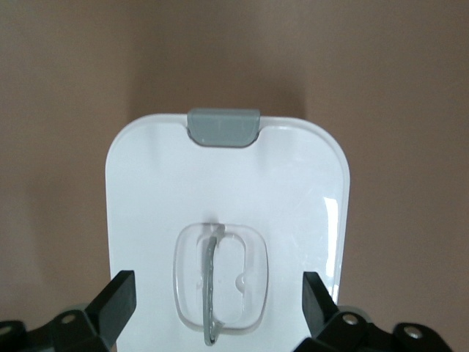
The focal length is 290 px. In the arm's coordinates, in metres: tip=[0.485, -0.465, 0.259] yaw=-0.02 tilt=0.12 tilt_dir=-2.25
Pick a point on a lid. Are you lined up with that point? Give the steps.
Lid: pixel (218, 224)
Spot straight below the gripper: (234, 221)
Offset right in the picture ≈ -0.016 m
Offset up in the picture ≈ -0.002 m
Picture right, in the arm's axes = (cos(yaw), sin(yaw)) = (cos(-0.02), sin(-0.02)) = (1.000, -0.020)
Picture up, in the arm's axes = (-sin(yaw), cos(yaw)) = (0.020, 1.000)
Move = offset right × picture right + offset up × picture up = -0.016 × (1.000, -0.020) + (-0.002) × (0.020, 1.000) = (-0.016, -0.002) m
New position = tip + move = (0.485, -0.465) + (-0.016, -0.002) = (0.469, -0.467) m
Distance to move = √((-0.016)² + (-0.002)²) = 0.016 m
Lined up (within 0.02 m)? 0.016 < 0.02, so yes
